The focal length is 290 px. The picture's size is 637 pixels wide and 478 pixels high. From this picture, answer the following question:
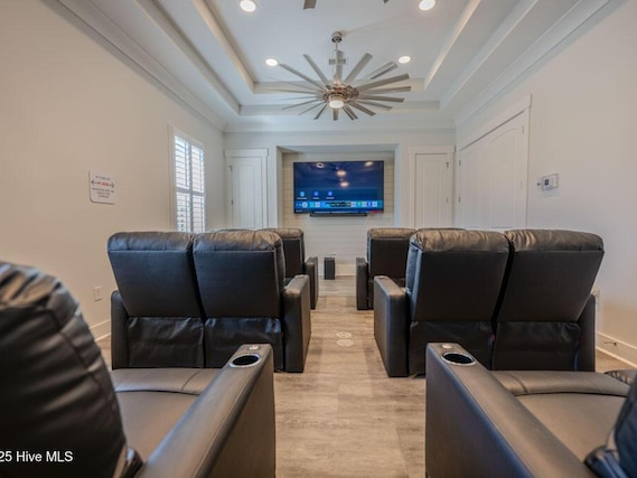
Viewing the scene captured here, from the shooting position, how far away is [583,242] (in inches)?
59.5

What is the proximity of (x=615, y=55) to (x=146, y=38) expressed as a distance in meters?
4.30

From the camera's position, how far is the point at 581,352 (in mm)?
1670

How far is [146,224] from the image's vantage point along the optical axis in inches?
139

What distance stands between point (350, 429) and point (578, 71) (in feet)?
11.6

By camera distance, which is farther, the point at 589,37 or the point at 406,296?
the point at 589,37

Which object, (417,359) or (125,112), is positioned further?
(125,112)

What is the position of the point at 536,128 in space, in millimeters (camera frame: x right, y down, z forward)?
(2475, -1254, 3216)

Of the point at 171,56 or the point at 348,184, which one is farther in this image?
the point at 348,184

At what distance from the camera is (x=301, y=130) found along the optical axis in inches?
230

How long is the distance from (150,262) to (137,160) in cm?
223

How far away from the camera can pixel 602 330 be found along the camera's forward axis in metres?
2.34

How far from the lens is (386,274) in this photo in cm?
323

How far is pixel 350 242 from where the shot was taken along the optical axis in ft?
21.7

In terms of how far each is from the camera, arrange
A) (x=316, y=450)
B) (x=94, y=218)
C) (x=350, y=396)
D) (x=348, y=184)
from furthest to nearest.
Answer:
(x=348, y=184), (x=94, y=218), (x=350, y=396), (x=316, y=450)

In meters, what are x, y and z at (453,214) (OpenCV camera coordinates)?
(2.73, -0.49, 5.76)

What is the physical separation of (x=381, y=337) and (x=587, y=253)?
4.47 ft

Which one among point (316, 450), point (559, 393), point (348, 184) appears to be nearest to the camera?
point (559, 393)

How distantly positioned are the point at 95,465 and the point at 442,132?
643cm

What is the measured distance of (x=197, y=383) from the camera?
3.55 ft

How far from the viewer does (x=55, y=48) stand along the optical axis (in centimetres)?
240

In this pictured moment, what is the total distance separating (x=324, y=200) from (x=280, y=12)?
12.3ft

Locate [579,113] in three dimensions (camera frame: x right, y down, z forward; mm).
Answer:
(2396, -1150, 2595)
